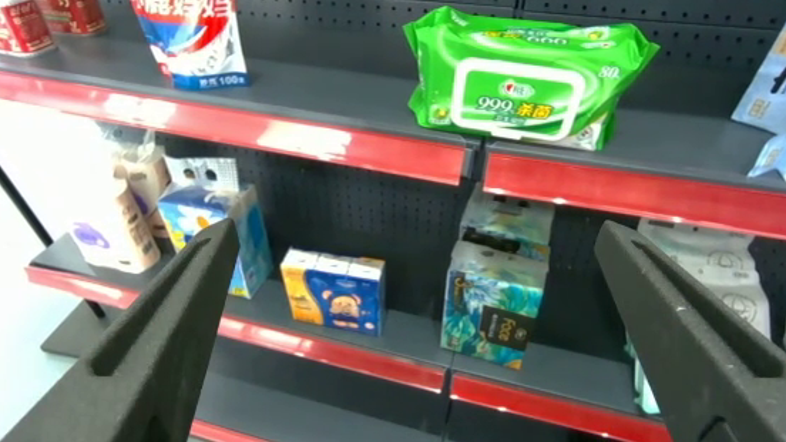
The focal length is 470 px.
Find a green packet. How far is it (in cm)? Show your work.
Pixel: (526, 79)
Edge pixels: (419, 68), (626, 88)
Span in the image = sqrt((626 - 419)**2 + (88 - 68)**2) = 208 px
Actual span ~ 18.9 cm
Distance = focal length * actual span / span in the image = 470 * 18.9 / 208 = 42.7 cm
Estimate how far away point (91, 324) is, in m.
1.29
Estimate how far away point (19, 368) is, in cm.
123.0
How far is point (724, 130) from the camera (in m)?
0.50
